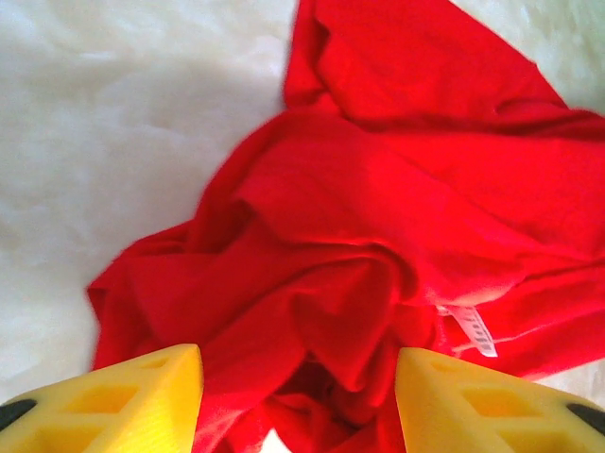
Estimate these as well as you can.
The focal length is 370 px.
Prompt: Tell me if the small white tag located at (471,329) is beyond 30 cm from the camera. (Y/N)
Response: N.

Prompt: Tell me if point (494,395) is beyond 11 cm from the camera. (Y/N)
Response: N.

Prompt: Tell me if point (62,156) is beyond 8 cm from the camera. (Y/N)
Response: Y.

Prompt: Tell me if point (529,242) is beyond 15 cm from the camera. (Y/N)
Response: Y.

